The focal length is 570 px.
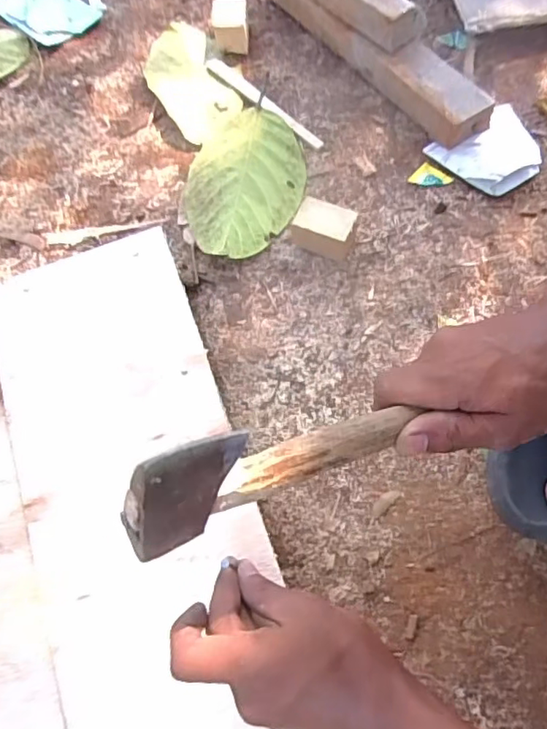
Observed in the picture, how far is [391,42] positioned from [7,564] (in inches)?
23.52

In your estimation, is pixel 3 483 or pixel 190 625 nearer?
pixel 190 625

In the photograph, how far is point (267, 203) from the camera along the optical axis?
58.7 cm

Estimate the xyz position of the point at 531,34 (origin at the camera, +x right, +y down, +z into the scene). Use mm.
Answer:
(292, -372, 632)

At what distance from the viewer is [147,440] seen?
447mm

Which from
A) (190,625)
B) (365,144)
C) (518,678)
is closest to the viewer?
(190,625)

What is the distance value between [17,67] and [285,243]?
42.0 centimetres

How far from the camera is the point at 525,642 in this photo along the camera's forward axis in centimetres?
41.8

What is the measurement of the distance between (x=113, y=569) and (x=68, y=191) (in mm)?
412

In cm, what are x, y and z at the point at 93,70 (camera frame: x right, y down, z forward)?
(-21.4, -35.4, 70.5)

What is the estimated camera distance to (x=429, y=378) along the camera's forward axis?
0.298 meters

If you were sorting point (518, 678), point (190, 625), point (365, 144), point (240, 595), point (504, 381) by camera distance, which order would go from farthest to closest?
1. point (365, 144)
2. point (518, 678)
3. point (240, 595)
4. point (190, 625)
5. point (504, 381)

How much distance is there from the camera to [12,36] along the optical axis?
2.380 ft

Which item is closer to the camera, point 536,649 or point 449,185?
point 536,649

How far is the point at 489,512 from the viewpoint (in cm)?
45.7

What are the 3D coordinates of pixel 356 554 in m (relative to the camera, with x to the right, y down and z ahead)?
(0.067, 0.152, 0.456)

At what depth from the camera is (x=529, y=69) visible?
2.063 ft

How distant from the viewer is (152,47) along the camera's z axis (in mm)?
703

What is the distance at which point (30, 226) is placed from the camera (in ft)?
2.019

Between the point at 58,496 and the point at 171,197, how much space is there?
1.107 feet

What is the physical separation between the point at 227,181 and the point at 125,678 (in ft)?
1.483

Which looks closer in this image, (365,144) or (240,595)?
(240,595)

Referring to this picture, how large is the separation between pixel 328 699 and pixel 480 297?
372mm
